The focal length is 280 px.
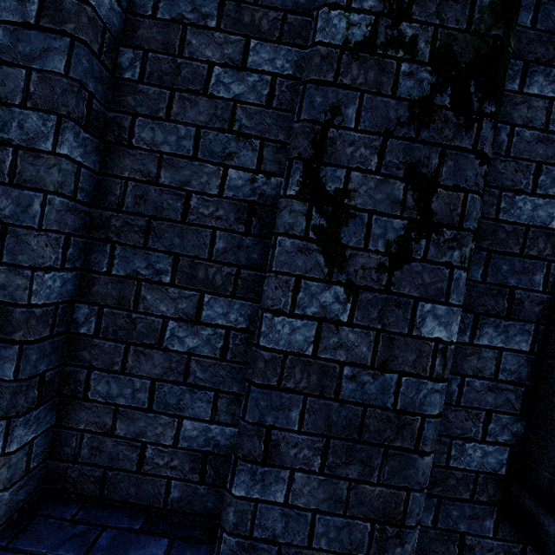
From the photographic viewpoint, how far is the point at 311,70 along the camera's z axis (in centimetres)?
133

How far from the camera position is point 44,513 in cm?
153

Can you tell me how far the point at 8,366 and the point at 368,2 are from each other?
2.46 metres

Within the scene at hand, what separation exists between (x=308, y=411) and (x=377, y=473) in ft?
1.52

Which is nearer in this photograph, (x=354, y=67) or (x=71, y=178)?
(x=354, y=67)

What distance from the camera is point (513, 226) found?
1.64 metres

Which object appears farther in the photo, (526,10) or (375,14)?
(526,10)

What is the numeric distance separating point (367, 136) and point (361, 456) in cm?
156

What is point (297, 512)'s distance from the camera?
1.36 m

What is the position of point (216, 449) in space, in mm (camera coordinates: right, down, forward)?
(-363, 1021, 1646)

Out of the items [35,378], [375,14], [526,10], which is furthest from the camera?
[526,10]

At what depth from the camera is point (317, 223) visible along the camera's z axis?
1.34 metres

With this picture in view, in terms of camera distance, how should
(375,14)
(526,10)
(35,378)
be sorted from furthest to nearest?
(526,10) > (35,378) > (375,14)

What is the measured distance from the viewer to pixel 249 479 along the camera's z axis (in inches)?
53.5

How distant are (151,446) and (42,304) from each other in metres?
0.99

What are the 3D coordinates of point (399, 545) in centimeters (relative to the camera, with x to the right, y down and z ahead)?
(60, 132, 137)

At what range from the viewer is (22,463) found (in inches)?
56.9

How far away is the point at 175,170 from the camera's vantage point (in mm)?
1615

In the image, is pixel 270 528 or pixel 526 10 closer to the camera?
pixel 270 528

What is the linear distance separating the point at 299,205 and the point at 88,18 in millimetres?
1375

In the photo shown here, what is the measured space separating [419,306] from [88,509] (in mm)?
2158

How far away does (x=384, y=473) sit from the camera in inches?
53.7

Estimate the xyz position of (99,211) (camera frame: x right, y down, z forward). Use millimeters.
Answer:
(-1037, -386, 1614)
